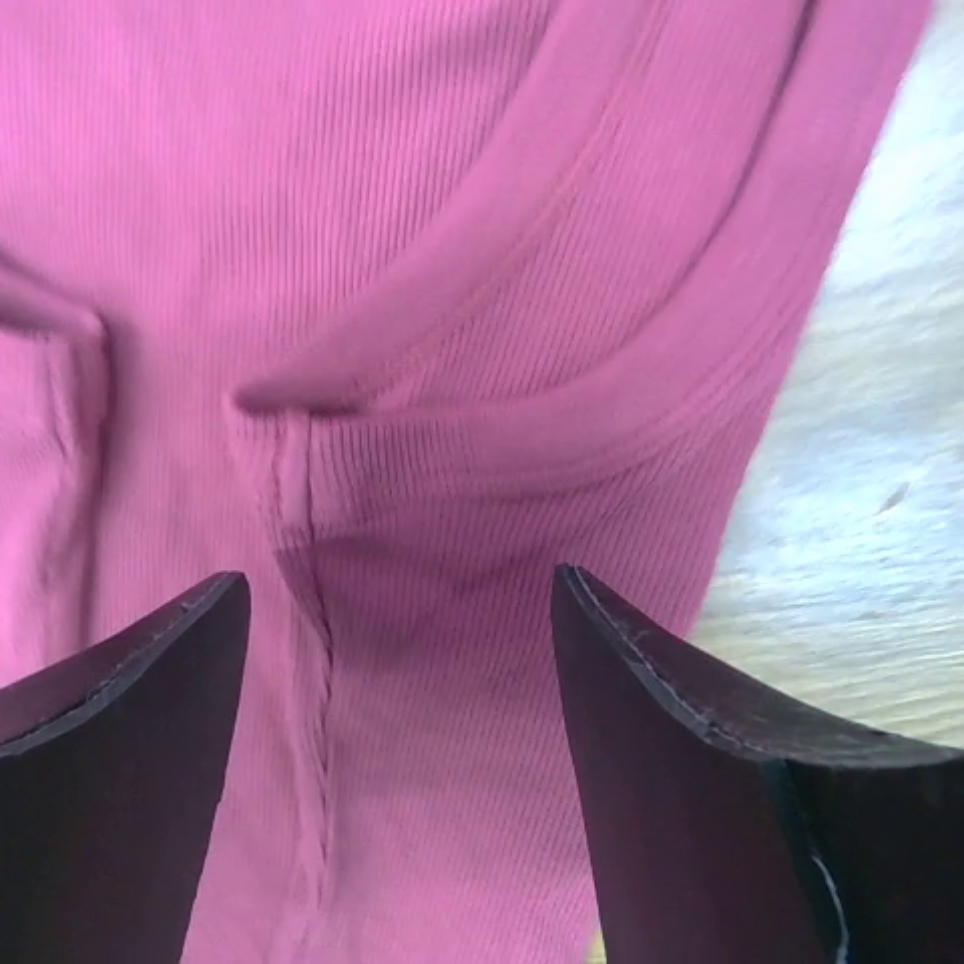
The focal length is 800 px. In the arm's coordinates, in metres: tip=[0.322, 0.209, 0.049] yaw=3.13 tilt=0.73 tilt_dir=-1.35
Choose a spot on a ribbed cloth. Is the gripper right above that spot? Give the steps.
Ribbed cloth: at (388, 310)
Going straight down, the gripper lands at: (417, 567)
Error right in the picture: about -0.004 m
Error up in the picture: about 0.052 m
Picture right, in the arm's axes = (cos(yaw), sin(yaw)) = (cos(3.13), sin(3.13)) = (-1.000, 0.012)
Picture up, in the arm's axes = (-sin(yaw), cos(yaw)) = (-0.012, -1.000)
Move = error right * picture right + error up * picture up = -0.004 * (-1.000, 0.012) + 0.052 * (-0.012, -1.000) = (0.003, -0.052) m
New position = tip + move = (0.322, 0.209) + (0.003, -0.052) = (0.325, 0.157) m
Length of the move = sqrt(0.003^2 + (-0.052)^2) = 0.052 m
Lined up (within 0.02 m)? 0.052 >= 0.02, so no
